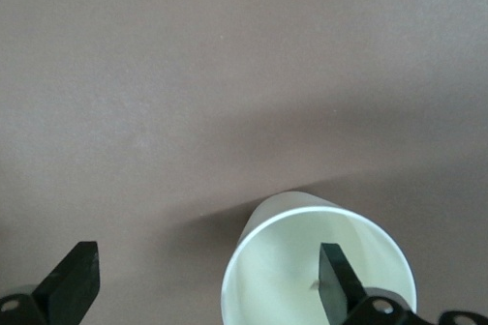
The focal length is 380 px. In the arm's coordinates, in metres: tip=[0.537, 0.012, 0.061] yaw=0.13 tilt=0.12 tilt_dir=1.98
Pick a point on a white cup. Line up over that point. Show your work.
White cup: pixel (271, 306)
Where the gripper would land: (219, 225)
Error right in the image ~ 0.029 m
Error up in the image ~ -0.037 m
Image right, in the arm's axes = (cos(yaw), sin(yaw)) = (cos(0.13), sin(0.13)) = (0.992, 0.130)
Image up, in the arm's axes = (-sin(yaw), cos(yaw)) = (-0.130, 0.992)
Move = error right * image right + error up * image up = 0.029 * (0.992, 0.130) + (-0.037) * (-0.130, 0.992) = (0.034, -0.033) m
Goal = tip + move = (0.537, 0.012) + (0.034, -0.033) = (0.571, -0.021) m
Distance to move = sqrt(0.034**2 + (-0.033)**2) = 0.047 m
Lined up before moving (within 0.02 m)? 0.047 >= 0.02, so no
